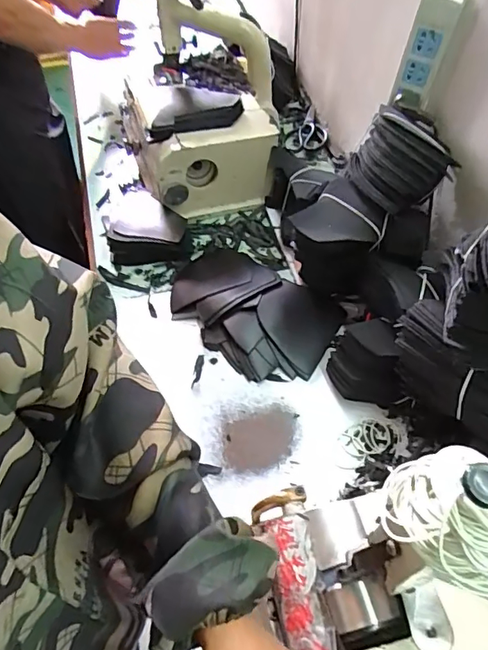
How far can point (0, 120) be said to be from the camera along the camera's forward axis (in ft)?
3.19

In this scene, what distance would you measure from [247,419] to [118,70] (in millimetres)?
1023

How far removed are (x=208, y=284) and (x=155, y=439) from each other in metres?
0.46

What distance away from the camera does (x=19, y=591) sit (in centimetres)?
30.2

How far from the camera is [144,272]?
32.91 inches

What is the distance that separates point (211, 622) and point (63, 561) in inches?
4.89

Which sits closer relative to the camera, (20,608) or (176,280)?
(20,608)

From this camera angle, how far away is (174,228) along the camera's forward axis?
869 millimetres

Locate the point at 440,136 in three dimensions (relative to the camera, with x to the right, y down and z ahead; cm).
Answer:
(28.0, -26.9, 68.8)

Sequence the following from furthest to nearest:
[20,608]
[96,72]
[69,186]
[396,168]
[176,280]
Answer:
[96,72]
[69,186]
[176,280]
[396,168]
[20,608]

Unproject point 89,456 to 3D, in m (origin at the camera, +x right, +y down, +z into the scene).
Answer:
(-0.116, 0.099, 0.363)

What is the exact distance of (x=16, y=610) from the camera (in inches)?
11.79

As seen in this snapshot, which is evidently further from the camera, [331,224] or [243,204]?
[243,204]

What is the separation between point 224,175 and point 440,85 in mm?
372

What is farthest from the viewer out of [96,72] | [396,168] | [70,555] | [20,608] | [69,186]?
[96,72]

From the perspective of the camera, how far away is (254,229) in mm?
897

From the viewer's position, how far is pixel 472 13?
59.9 cm

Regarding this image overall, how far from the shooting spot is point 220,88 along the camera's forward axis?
0.91m

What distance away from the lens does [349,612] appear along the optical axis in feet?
1.32

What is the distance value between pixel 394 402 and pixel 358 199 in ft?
0.92

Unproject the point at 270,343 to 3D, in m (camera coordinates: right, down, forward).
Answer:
(0.041, 0.029, 0.728)

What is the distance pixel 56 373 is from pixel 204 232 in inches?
24.09

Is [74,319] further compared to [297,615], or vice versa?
[297,615]
